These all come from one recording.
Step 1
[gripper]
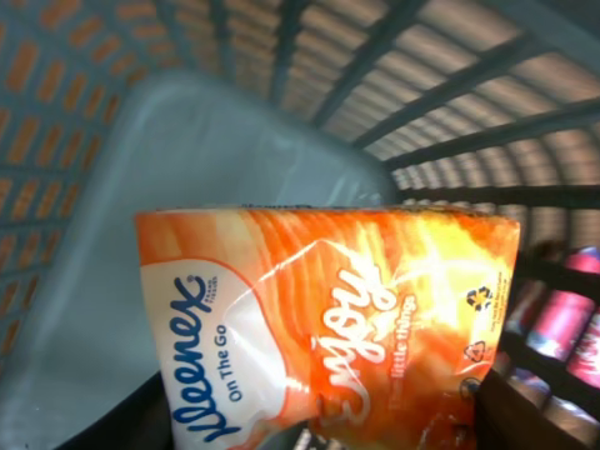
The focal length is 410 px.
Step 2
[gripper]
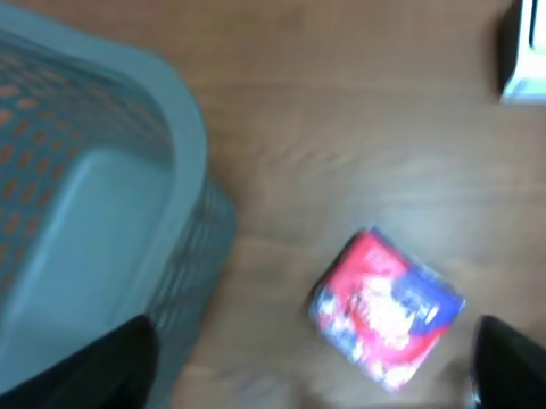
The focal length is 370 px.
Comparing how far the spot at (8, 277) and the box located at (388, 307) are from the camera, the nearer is the box located at (388, 307).
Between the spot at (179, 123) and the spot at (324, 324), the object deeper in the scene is the spot at (324, 324).
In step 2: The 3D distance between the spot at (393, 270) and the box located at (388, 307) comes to 3.8 centimeters.
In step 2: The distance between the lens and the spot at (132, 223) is 47.9 centimeters.
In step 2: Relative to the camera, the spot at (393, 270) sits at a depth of 38.5 centimeters.
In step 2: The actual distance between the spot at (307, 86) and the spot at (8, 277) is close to 43.6 centimeters.
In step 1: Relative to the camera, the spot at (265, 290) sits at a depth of 6.4 centimeters.
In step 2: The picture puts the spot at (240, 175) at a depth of 49.0 centimeters.
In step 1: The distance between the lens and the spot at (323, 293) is 6.4 centimeters.
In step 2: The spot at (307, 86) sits 49.2 centimeters from the camera.
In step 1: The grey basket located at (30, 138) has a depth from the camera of 22.6 centimeters.
